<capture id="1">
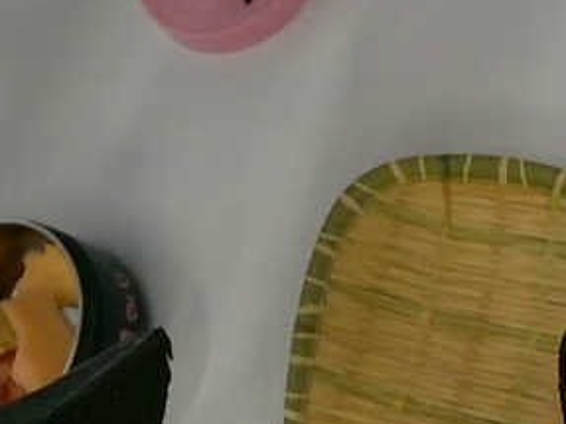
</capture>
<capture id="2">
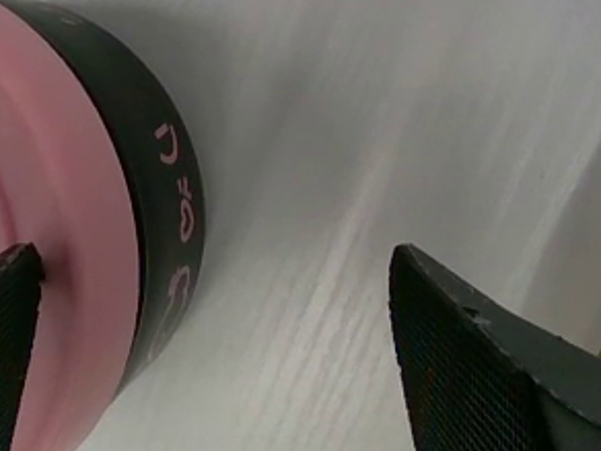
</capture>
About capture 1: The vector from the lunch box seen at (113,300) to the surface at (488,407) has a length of 7.9 in.
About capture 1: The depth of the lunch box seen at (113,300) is 16.5 in.
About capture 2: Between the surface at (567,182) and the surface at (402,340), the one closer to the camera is the surface at (402,340).
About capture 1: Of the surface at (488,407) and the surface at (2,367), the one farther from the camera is the surface at (2,367).
